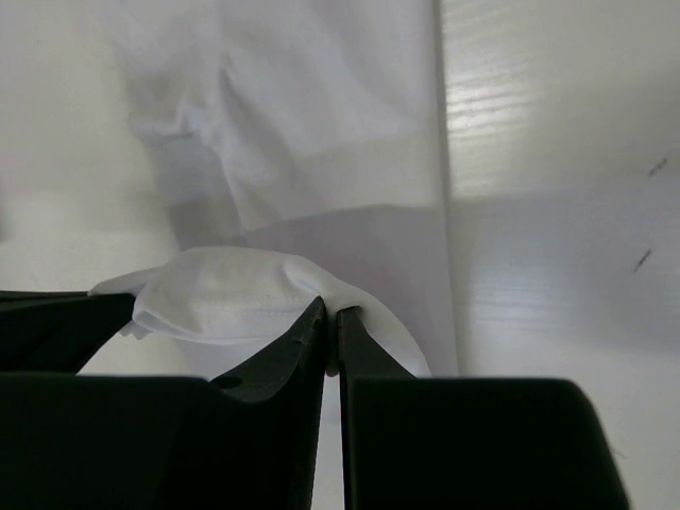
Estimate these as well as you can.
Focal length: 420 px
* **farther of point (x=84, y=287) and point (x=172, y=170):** Point (x=84, y=287)
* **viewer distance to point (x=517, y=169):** 173 millimeters
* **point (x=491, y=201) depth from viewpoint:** 183 millimeters
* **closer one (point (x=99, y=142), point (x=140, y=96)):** Point (x=140, y=96)
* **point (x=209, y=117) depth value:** 228 millimeters
